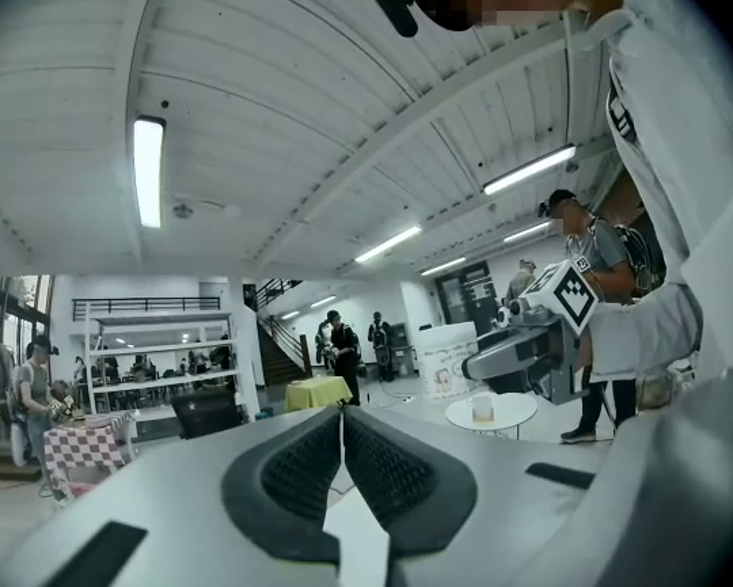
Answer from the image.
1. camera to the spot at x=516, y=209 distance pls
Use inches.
~159.3 in.
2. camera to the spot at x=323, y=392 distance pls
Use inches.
~106.6 in.
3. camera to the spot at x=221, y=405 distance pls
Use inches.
~47.6 in.
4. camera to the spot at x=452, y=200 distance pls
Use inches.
~132.3 in.
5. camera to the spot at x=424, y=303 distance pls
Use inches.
~231.4 in.
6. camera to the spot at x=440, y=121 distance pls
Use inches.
~70.2 in.
